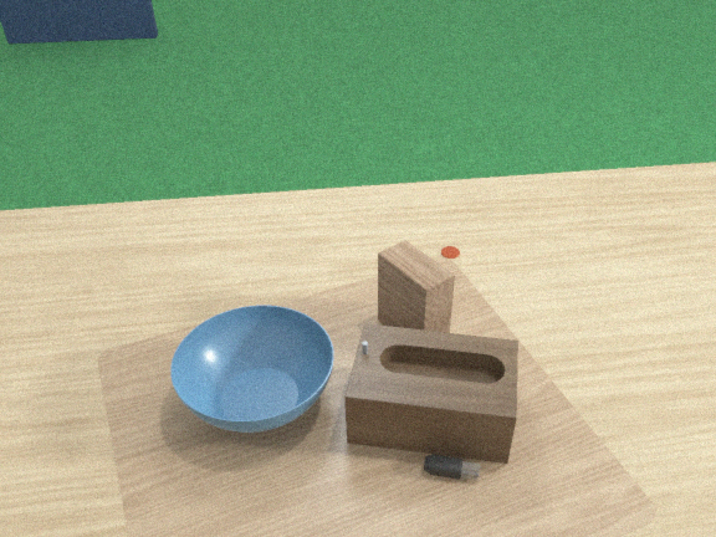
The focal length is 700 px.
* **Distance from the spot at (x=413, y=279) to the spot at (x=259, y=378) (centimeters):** 17.4
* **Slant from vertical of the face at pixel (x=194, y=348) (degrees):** 23
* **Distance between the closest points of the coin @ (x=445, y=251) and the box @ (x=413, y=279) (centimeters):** 10.0
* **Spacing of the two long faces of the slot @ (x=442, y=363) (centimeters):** 3.4
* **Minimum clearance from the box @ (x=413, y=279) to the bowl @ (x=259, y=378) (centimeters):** 8.2
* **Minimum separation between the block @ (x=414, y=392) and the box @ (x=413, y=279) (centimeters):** 2.3
